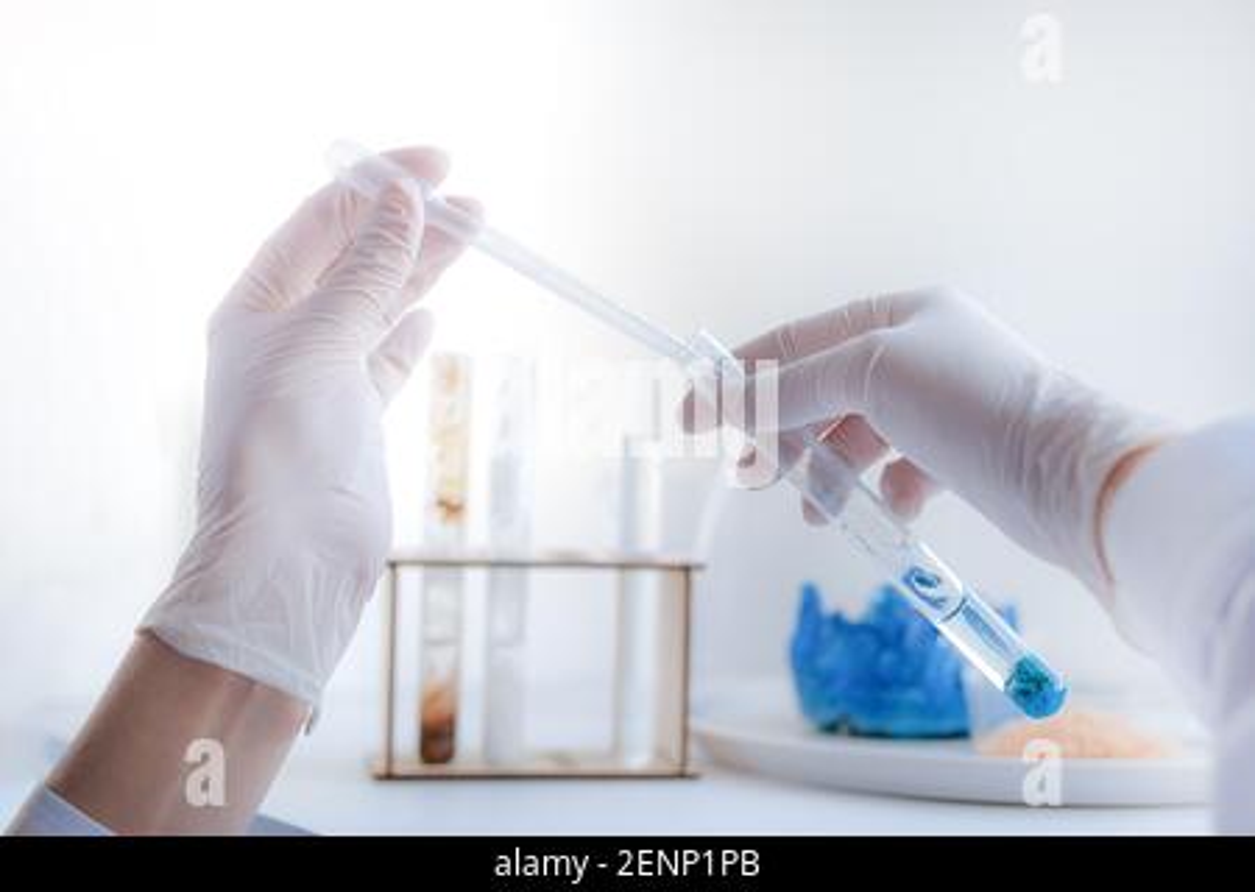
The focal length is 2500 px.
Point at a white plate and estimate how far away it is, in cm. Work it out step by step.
Location: (921, 767)
Endpoints: (693, 723), (1206, 795)
Apparent size = sqrt((1206 - 693)**2 + (795 - 723)**2) = 518 px
True size ~ 21.8 cm
Distance = focal length * true size / apparent size = 2500 * 21.8 / 518 = 105.2 cm
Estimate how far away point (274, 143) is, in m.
1.182
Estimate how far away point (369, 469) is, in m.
0.905
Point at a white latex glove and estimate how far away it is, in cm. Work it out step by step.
Location: (305, 433)
Endpoints: (244, 673), (394, 154)
Apparent size = sqrt((394 - 244)**2 + (673 - 154)**2) = 540 px
True size ~ 19.3 cm
Distance = focal length * true size / apparent size = 2500 * 19.3 / 540 = 89.4 cm
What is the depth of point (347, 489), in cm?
89.4
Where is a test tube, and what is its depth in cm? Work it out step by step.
Location: (508, 581)
Endpoints: (503, 765), (514, 358)
Apparent size = sqrt((514 - 503)**2 + (765 - 358)**2) = 407 px
True size ~ 18.0 cm
Distance = focal length * true size / apparent size = 2500 * 18.0 / 407 = 110.6 cm
